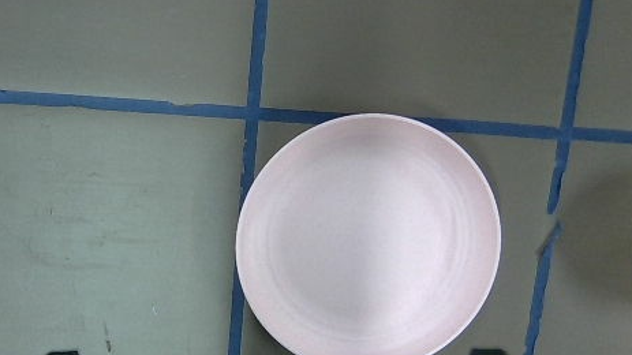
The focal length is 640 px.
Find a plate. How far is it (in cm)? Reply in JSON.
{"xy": [366, 242], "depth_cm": 49.6}
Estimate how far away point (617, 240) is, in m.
0.50
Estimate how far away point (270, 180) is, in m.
0.47
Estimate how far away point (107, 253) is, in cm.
50.2
